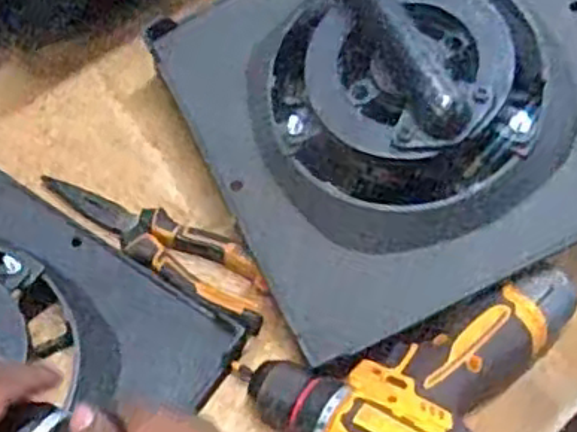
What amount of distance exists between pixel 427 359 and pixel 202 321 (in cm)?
15.4

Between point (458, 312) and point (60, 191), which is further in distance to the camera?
point (60, 191)

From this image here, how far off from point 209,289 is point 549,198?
0.787 ft

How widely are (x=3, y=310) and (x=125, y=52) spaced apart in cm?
28.4

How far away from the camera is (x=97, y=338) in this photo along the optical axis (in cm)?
57.5

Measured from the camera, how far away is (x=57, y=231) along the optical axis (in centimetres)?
62.7

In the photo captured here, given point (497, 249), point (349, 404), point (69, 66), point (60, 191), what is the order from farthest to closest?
point (69, 66) → point (60, 191) → point (497, 249) → point (349, 404)

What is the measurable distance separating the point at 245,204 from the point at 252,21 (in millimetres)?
141

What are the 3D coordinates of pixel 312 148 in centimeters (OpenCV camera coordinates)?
(1.7, -4.9, 60.6)

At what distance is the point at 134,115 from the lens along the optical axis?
0.698 m

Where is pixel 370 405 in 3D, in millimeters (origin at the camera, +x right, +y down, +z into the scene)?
(50, 118, 522)

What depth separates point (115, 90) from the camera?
0.709 meters

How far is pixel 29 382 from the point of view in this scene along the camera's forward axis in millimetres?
436

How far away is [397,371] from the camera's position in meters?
0.553

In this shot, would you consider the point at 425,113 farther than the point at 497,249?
No

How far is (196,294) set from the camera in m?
0.594

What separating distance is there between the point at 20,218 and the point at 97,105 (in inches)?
5.01

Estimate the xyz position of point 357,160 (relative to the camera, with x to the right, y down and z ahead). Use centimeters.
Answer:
(4.8, -4.0, 60.4)

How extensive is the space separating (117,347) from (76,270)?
0.073 m

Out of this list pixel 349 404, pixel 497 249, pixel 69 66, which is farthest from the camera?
pixel 69 66

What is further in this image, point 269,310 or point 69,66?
point 69,66

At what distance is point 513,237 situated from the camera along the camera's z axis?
1.910ft

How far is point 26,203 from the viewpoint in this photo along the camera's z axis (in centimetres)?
63.8
